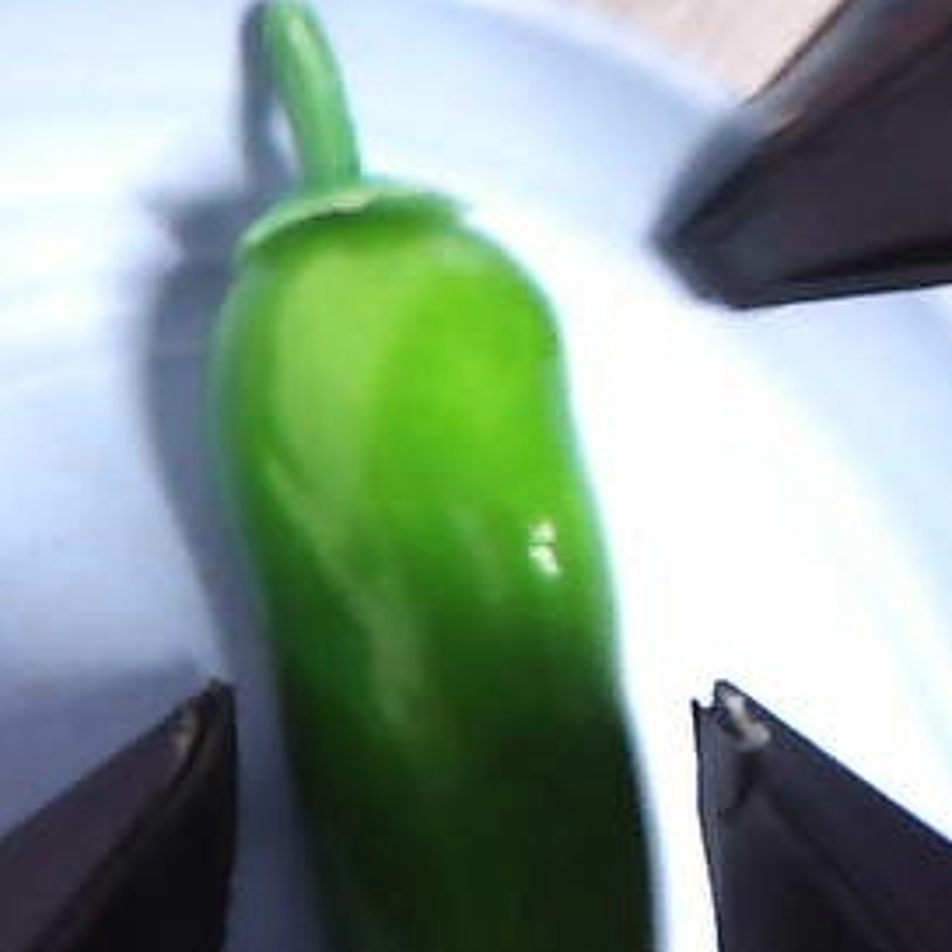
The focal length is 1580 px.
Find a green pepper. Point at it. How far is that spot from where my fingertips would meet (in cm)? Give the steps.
Where the fingertips would meet: at (470, 739), depth ≈ 13.3 cm
Green pepper: at (411, 502), depth ≈ 13.4 cm
Forward = object depth − fingertip depth = 13.4 − 13.3 = 0.1 cm
Right of the fingertips ≈ -0.5 cm
Down from the fingertips ≈ -2.0 cm
Distance = √(forward² + right² + down²) = √(0.1² + (-0.5)² + (-2.0)²) = 2.1 cm
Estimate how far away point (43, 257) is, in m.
0.164
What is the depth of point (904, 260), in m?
0.148
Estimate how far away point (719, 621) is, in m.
0.180
